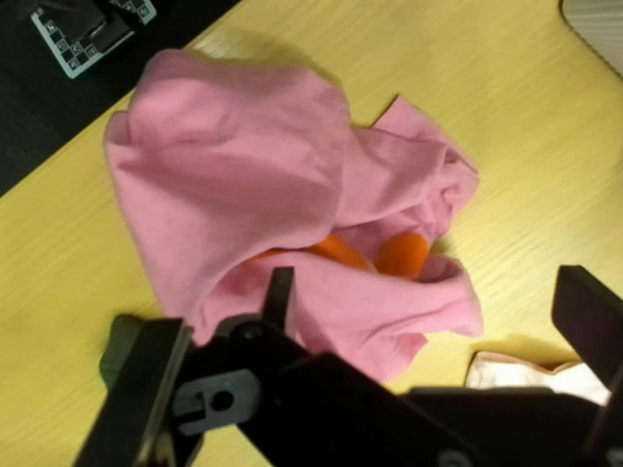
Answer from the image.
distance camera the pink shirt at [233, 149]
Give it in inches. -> 10.7
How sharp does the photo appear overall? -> Slightly soft and grainy
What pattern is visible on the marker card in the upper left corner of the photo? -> Black and white squares
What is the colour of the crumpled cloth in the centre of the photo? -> The crumpled cloth is pink.
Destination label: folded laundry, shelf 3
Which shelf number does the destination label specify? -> Shelf 3
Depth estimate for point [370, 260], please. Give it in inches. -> 12.6
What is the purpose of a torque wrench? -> A torque wrench is used to tighten a fastener to a specified torque.
